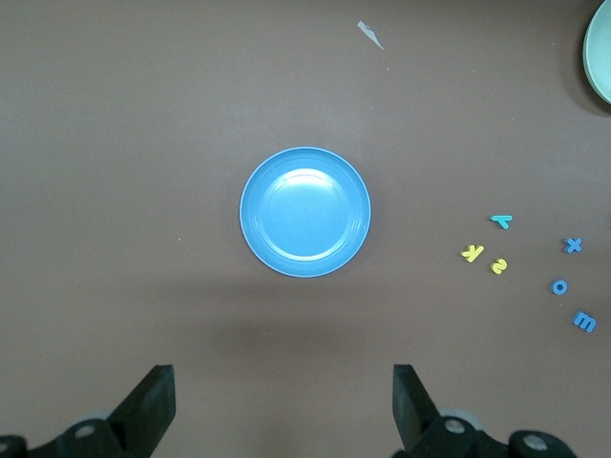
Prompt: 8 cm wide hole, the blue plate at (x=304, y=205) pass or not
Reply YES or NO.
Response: NO

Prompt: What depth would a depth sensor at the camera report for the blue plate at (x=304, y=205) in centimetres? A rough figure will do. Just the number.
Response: 57

